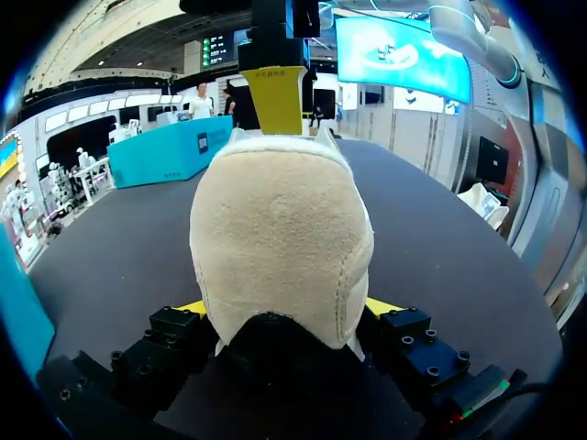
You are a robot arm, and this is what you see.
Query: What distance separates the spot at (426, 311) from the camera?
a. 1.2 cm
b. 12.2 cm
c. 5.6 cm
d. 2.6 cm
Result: b
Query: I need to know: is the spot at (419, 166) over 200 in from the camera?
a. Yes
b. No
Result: b
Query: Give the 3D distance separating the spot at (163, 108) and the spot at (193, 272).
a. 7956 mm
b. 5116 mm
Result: a
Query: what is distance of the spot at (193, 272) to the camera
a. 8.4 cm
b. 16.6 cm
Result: b
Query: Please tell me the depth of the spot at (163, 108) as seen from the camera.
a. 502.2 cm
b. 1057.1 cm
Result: a
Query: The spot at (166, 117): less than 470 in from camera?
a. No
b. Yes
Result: b
